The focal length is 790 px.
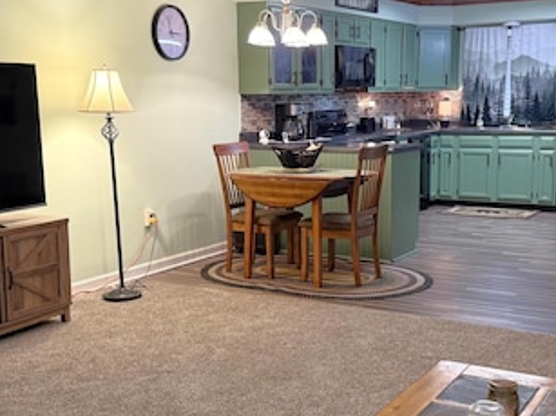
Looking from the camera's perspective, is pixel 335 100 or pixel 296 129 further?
pixel 335 100

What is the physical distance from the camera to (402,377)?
142 inches

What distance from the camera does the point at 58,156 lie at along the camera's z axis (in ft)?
16.7

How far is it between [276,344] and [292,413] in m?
0.90

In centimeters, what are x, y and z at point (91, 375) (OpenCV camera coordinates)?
(-88, 79, 374)

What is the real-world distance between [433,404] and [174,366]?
6.12 feet

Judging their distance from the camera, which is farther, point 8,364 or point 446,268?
point 446,268

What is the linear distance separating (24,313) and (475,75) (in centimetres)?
690

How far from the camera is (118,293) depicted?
5.11 metres

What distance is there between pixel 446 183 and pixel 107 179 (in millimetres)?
4774

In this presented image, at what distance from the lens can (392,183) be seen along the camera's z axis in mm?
5902

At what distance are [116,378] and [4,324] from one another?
0.90m

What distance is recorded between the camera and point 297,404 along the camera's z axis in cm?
334

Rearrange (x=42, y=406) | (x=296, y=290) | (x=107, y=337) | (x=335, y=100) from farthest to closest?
(x=335, y=100) > (x=296, y=290) > (x=107, y=337) > (x=42, y=406)

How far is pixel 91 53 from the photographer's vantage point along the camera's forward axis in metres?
5.29

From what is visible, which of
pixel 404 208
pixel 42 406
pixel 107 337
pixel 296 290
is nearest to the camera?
pixel 42 406

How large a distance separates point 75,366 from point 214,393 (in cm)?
81

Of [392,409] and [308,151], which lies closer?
[392,409]

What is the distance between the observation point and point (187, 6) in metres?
6.15

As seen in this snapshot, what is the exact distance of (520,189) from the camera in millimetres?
8687

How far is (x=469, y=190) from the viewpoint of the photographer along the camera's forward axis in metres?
8.97

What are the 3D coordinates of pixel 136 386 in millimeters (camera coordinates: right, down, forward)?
(-643, 814, 3590)

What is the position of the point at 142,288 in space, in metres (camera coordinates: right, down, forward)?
(-0.92, 0.55, 5.37)
